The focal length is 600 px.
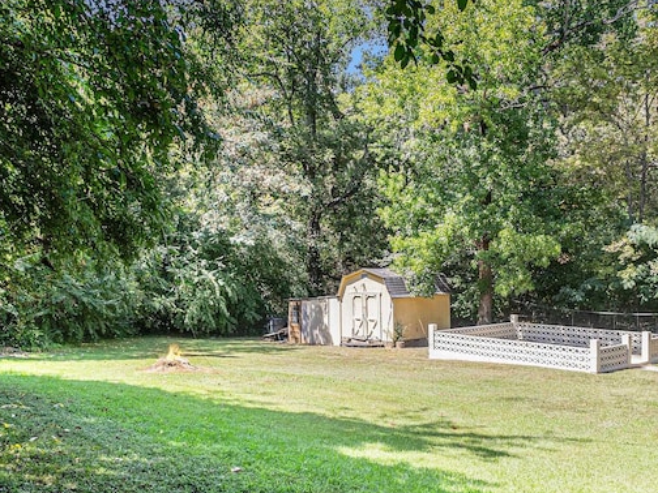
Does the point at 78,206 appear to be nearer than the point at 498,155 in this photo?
Yes

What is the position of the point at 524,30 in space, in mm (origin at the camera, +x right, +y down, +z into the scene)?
(5613, -6206, 17093)

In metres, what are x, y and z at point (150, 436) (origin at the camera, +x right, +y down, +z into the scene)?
(-1.88, 2.01, 6.39)

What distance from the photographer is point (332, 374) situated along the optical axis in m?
13.2

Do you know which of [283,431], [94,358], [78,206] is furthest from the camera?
[94,358]

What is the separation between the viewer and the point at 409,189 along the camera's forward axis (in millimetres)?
19514

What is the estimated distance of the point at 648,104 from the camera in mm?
20827

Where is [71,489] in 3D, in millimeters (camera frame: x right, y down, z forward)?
(-1921, 1818, 4532)

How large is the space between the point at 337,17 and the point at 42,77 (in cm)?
2120

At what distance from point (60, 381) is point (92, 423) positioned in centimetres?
366

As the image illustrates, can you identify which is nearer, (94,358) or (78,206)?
(78,206)

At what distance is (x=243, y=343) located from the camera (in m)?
20.9

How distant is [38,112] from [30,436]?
3390 millimetres

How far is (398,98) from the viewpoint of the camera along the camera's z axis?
63.1ft

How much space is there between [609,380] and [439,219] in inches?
297

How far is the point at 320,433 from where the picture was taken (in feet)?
24.2

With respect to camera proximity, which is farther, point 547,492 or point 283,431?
point 283,431

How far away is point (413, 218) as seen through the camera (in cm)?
1917

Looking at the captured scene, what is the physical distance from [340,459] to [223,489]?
5.22 ft

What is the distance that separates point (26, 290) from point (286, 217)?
15.4 meters

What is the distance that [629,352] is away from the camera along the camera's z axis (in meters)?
14.8

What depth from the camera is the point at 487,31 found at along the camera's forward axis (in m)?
16.8

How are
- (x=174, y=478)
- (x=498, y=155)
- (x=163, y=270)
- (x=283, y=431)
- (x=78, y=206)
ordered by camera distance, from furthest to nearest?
1. (x=163, y=270)
2. (x=498, y=155)
3. (x=283, y=431)
4. (x=174, y=478)
5. (x=78, y=206)
